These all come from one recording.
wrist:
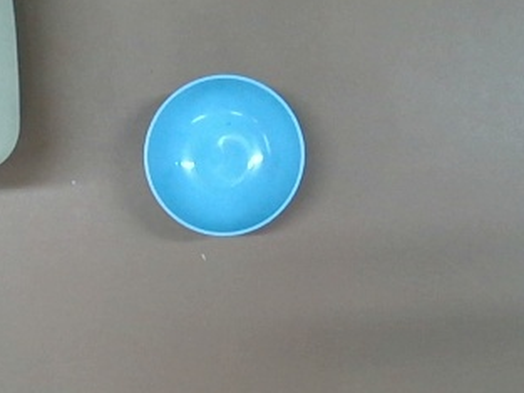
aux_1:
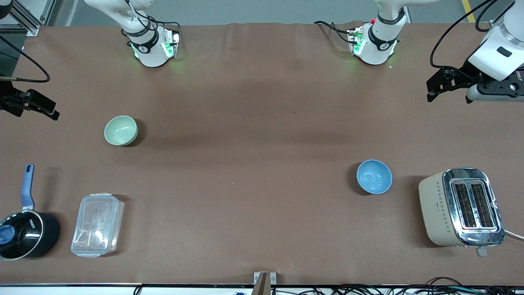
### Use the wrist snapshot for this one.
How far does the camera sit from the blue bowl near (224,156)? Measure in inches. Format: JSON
{"estimate_in": 23.1}

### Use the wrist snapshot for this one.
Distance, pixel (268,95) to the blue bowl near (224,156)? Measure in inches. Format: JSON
{"estimate_in": 2.6}

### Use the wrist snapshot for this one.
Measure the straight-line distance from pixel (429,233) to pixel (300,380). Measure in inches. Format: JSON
{"estimate_in": 7.2}

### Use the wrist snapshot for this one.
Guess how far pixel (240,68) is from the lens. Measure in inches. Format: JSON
{"estimate_in": 23.9}

